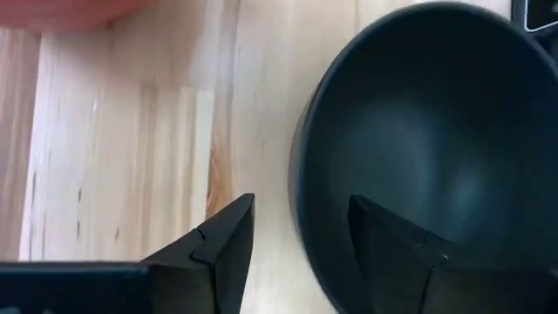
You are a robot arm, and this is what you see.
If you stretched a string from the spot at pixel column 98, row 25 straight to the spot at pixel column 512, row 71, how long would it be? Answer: 0.203 m
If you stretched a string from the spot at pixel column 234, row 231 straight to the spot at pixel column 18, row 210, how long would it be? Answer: 0.134 m
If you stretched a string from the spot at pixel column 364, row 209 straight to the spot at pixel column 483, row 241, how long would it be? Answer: 0.094 m
